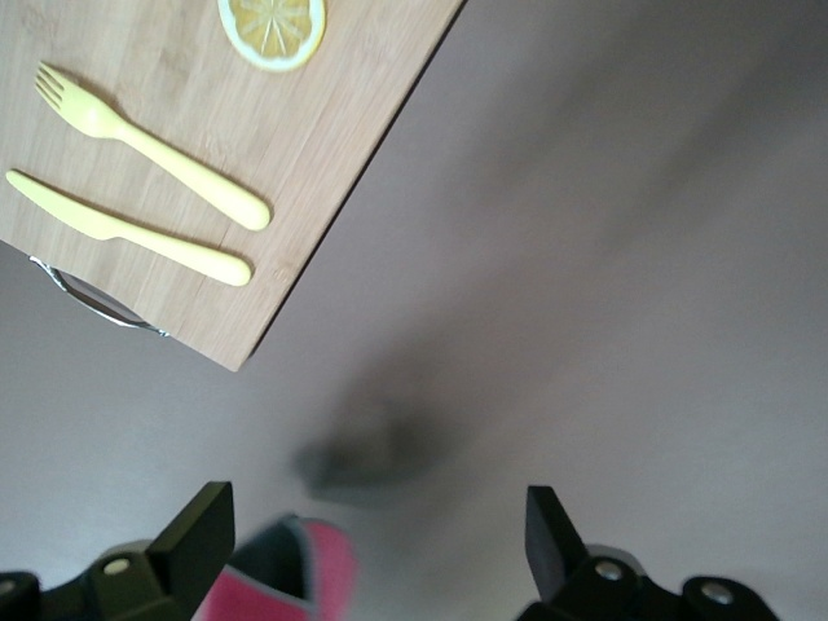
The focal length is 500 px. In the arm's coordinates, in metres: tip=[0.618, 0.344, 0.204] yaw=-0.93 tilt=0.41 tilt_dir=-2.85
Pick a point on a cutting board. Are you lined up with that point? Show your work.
Cutting board: pixel (294, 135)
Where the gripper would land: (440, 257)
Offset right in the image ≈ -0.089 m
Offset up in the image ≈ 0.081 m
Image right, in the arm's axes = (cos(yaw), sin(yaw)) = (cos(-0.93), sin(-0.93)) = (0.598, -0.802)
Image up, in the arm's axes = (-sin(yaw), cos(yaw)) = (0.802, 0.598)
Move = offset right * image right + offset up * image up = -0.089 * (0.598, -0.802) + 0.081 * (0.802, 0.598) = (0.012, 0.120) m
Target = tip + move = (0.618, 0.344) + (0.012, 0.120) = (0.630, 0.464) m
Length of the move = sqrt(0.012^2 + 0.120^2) = 0.121 m
Lined up (within 0.02 m)? 0.121 >= 0.02, so no
